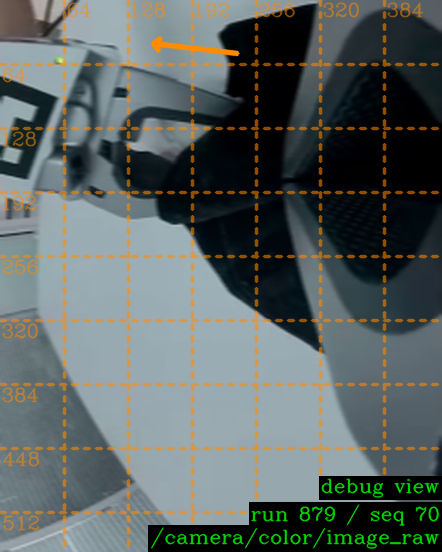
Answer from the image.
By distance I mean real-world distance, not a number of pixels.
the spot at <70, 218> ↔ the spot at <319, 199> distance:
20.0 in.
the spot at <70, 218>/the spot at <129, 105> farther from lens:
The spot at <70, 218>.
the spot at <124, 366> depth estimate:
17.9 in.
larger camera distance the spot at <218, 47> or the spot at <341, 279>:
The spot at <218, 47>.
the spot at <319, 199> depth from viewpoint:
4.0 in.
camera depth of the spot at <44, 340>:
47.5 in.
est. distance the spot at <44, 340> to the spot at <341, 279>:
58.9 in.
